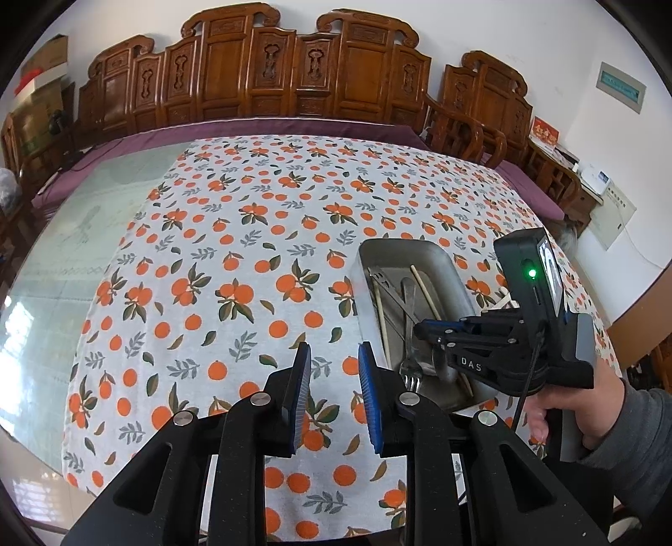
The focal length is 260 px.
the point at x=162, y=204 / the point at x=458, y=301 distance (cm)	50.5
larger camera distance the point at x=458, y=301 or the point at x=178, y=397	point at x=458, y=301
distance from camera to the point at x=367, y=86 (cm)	100.7
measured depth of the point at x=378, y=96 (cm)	104.5
